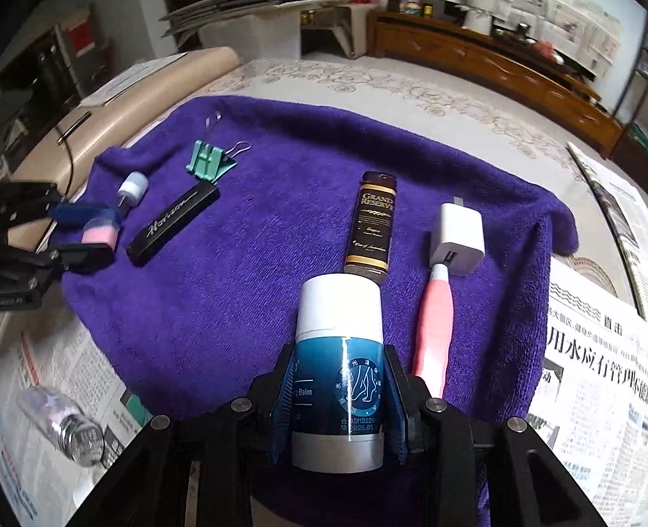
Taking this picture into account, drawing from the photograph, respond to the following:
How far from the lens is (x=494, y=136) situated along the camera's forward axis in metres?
0.233

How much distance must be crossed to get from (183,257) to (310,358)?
0.115m

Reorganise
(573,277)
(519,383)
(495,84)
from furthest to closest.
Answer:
(495,84), (573,277), (519,383)

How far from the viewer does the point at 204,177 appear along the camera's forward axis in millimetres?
193

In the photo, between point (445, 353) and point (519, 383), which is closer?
point (519, 383)

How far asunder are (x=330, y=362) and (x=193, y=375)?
0.264 feet

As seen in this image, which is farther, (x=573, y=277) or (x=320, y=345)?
(x=573, y=277)

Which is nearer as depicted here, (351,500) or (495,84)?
(351,500)

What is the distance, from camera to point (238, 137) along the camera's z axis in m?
0.224

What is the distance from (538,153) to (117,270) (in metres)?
0.421

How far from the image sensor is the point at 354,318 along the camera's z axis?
3.84 inches

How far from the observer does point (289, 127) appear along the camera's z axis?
0.205 meters

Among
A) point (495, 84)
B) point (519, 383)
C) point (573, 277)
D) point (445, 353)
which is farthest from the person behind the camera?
point (495, 84)

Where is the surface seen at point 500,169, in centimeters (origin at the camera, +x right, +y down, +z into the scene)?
(11.3, -6.4, 14.5)

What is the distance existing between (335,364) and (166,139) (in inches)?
9.96

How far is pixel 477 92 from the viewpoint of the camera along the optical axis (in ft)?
4.049

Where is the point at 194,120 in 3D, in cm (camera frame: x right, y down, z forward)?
(-13.0, -14.5, 22.6)

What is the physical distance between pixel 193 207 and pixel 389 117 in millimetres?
205

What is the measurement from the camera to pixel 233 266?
154mm

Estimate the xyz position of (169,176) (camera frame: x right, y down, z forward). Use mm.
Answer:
(-138, -79, 208)

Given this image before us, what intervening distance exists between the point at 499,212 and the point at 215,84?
0.435 metres

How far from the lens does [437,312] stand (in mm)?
120

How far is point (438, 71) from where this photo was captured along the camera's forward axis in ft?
4.574
